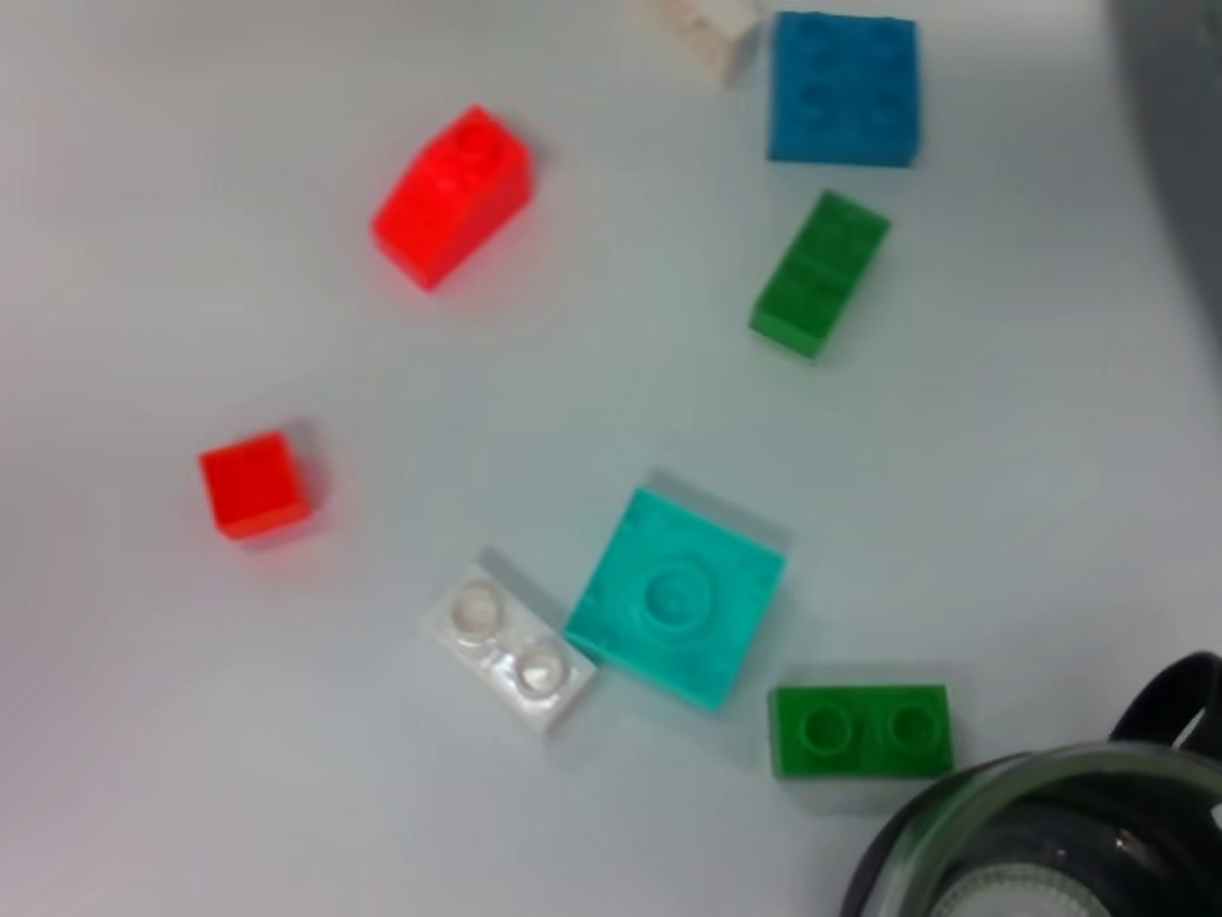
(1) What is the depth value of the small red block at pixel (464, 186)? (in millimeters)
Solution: around 238 mm
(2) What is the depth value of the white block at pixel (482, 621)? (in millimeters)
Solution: around 230 mm
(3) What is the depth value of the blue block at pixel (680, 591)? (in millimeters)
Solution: around 224 mm
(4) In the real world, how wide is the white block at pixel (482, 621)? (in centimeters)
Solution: around 1.5 cm
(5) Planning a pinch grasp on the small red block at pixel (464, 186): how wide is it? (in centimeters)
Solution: around 2.2 cm
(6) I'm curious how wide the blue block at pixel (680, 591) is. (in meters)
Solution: around 0.033 m
